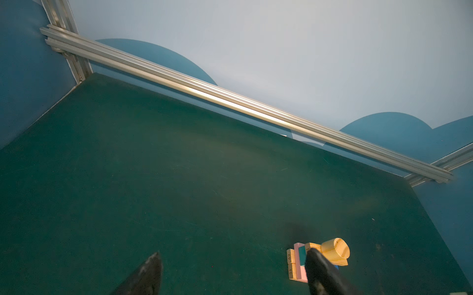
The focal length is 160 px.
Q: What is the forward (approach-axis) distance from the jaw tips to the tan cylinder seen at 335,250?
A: 115 millimetres
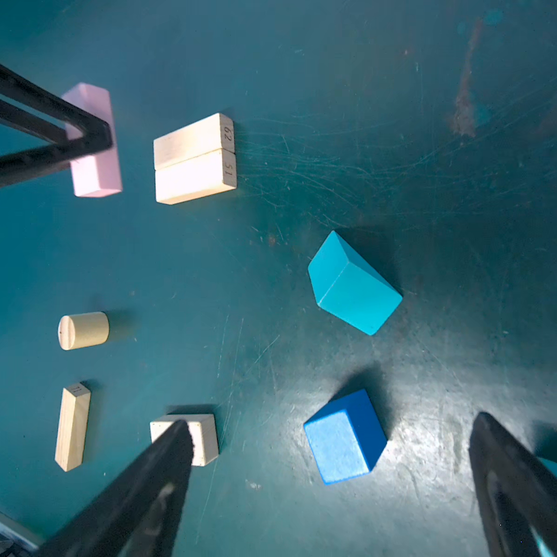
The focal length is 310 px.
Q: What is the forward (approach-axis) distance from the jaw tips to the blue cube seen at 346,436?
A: 42 millimetres
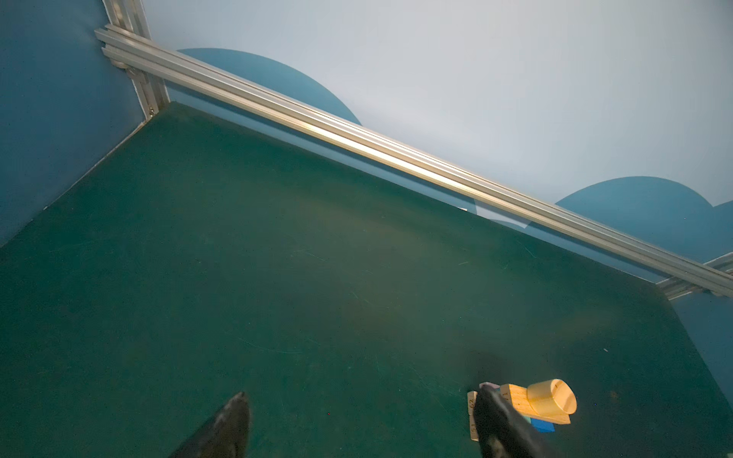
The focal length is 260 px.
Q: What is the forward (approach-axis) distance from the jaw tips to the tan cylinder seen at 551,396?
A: 105 millimetres
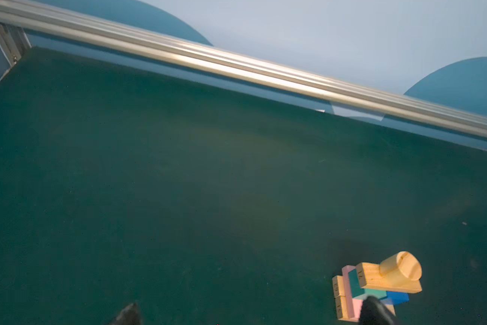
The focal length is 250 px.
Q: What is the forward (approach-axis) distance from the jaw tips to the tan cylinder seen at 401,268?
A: 136 millimetres
